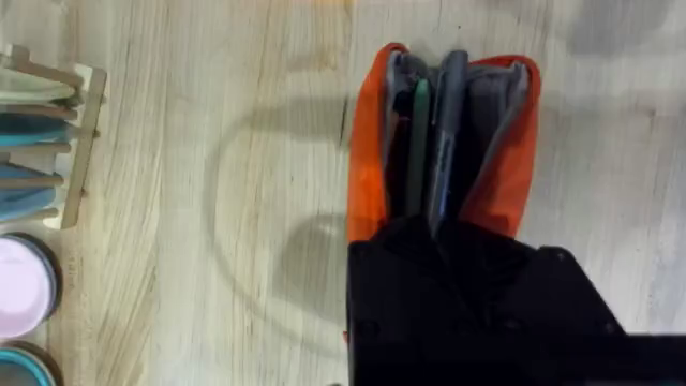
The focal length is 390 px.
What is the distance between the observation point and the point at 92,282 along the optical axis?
316 mm

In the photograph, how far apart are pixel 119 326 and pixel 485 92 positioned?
0.323m

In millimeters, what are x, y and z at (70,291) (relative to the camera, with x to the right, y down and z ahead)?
(-220, 77, 318)

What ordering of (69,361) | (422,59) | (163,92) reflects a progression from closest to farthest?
(422,59), (163,92), (69,361)

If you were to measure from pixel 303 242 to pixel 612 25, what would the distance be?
0.860ft

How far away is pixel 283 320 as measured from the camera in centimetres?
30.2

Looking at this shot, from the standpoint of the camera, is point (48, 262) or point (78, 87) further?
point (48, 262)

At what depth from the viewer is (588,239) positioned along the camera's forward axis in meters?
0.276

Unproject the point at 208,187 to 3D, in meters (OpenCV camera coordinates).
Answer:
(-0.101, -0.008, 0.300)

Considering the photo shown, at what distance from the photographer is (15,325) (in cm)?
31.0

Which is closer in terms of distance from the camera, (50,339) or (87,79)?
(87,79)

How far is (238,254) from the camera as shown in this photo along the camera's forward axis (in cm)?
30.2

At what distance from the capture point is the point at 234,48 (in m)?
0.290

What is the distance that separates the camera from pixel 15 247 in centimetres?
30.4

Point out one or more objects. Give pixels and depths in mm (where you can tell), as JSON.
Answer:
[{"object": "green pen", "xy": [421, 128], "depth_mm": 239}, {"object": "darker pen", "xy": [450, 118]}]

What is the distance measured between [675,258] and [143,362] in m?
0.406

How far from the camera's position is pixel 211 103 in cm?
29.5

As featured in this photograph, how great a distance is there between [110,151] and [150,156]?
3.3 centimetres
